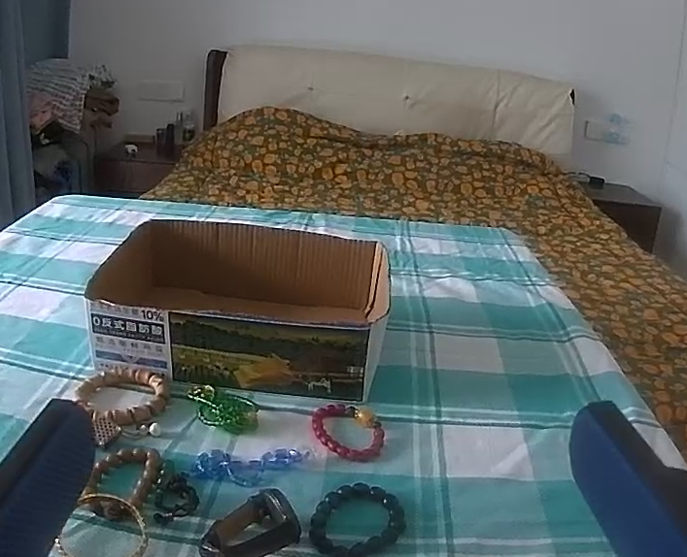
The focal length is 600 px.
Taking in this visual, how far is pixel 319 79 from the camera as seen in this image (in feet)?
8.455

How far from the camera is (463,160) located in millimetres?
2492

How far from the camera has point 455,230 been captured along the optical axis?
1.072 m

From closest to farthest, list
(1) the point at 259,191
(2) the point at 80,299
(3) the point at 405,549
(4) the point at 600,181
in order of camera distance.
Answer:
1. (3) the point at 405,549
2. (2) the point at 80,299
3. (1) the point at 259,191
4. (4) the point at 600,181

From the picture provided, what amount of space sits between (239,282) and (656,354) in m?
1.007

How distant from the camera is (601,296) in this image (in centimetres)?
152.7

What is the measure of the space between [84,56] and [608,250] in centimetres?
257.7

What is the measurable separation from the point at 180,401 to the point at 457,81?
2.377 meters

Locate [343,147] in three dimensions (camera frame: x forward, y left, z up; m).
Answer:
(2.453, -0.001, 0.543)

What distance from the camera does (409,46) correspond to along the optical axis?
8.749ft

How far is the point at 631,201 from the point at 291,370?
261.2 cm

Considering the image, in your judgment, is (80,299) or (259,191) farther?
(259,191)

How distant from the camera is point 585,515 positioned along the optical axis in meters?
0.425

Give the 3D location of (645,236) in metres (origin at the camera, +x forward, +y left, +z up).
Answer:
(2.655, -1.479, 0.183)

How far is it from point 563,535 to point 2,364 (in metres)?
0.542

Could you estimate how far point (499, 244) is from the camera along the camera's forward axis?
1.026 m

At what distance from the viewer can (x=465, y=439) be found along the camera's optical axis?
20.50 inches

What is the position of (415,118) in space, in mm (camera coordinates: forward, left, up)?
(2612, -326, 716)

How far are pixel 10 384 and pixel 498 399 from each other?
1.585 feet

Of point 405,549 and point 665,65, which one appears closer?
point 405,549

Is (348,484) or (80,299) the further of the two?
(80,299)

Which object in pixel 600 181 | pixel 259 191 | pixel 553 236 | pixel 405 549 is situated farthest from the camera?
pixel 600 181

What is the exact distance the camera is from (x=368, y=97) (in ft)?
8.496
